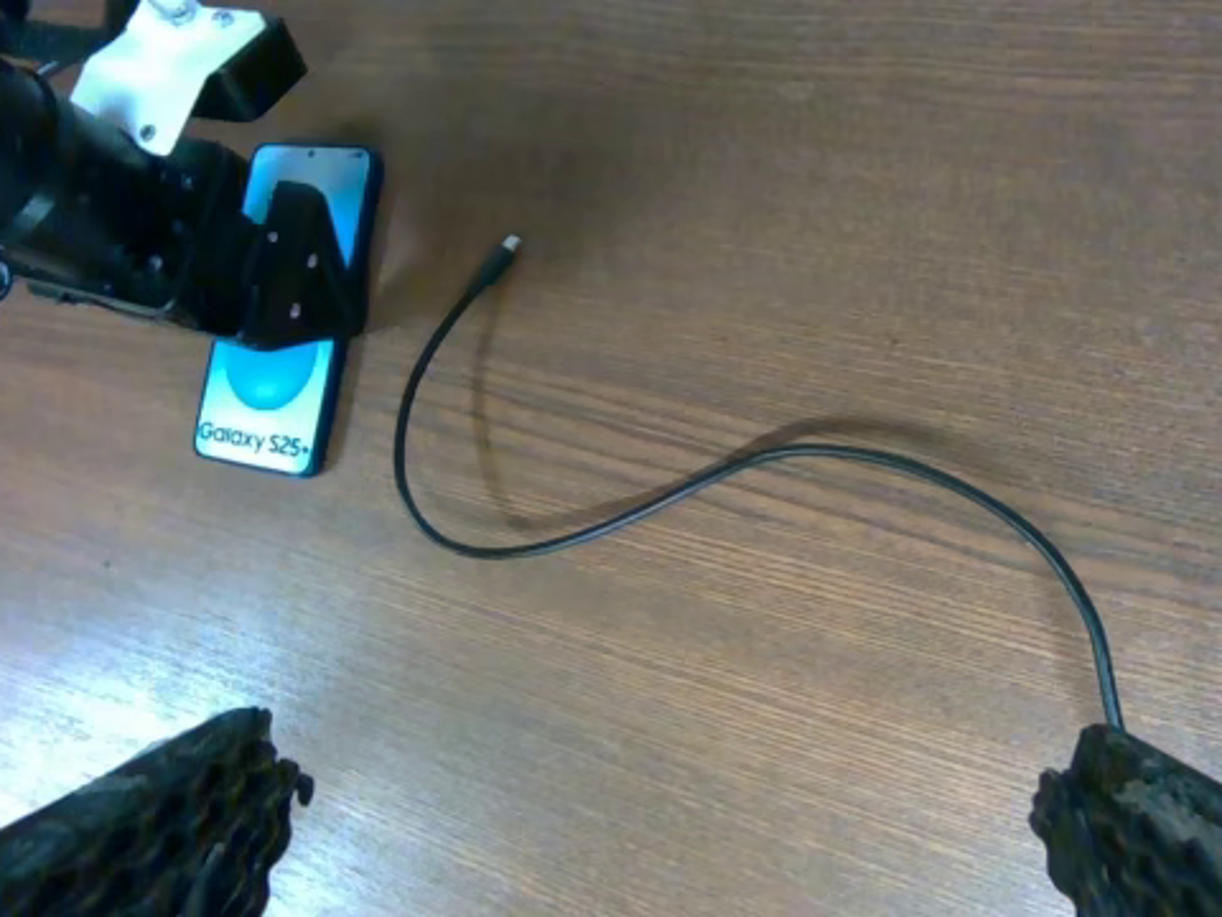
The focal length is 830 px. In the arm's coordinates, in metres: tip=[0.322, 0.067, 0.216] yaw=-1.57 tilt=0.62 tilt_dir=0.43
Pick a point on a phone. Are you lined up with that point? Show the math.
Phone: at (268, 398)
Spot straight below the gripper: (848, 624)
Error right in the image ≈ -0.266 m
Error up in the image ≈ 0.097 m
Image right, in the arm's axes = (cos(yaw), sin(yaw)) = (cos(-1.57), sin(-1.57)) = (0.001, -1.000)
Image up, in the arm's axes = (-sin(yaw), cos(yaw)) = (1.000, 0.001)
Move = error right * image right + error up * image up = -0.266 * (0.001, -1.000) + 0.097 * (1.000, 0.001) = (0.097, 0.266) m
Goal = tip + move = (0.322, 0.067) + (0.097, 0.266) = (0.419, 0.333) m
Length of the move = sqrt(0.097^2 + 0.266^2) = 0.283 m
Lined up (within 0.02 m)? 0.283 >= 0.02, so no
